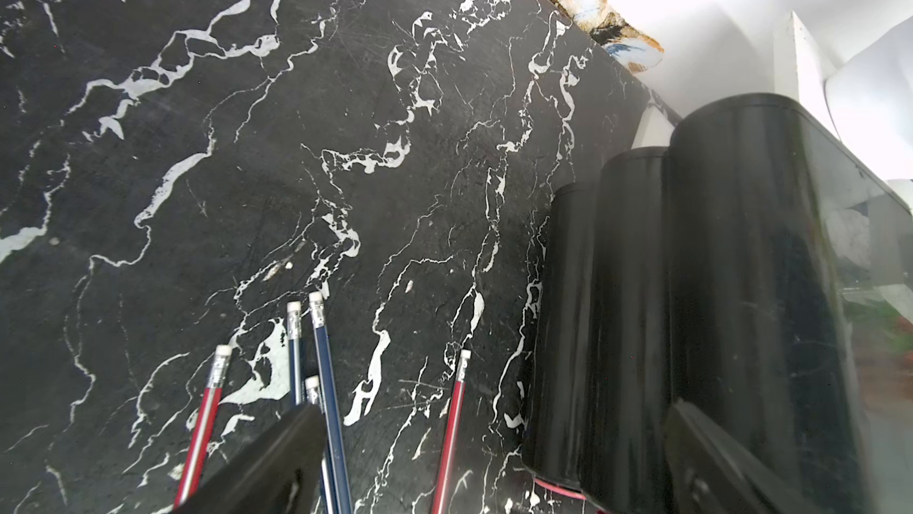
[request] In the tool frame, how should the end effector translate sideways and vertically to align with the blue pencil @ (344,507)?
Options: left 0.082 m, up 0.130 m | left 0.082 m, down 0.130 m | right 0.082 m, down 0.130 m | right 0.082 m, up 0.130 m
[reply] left 0.082 m, down 0.130 m
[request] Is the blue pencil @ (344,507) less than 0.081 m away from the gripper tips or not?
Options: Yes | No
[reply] No
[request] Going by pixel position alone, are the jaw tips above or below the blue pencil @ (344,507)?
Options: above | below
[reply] above
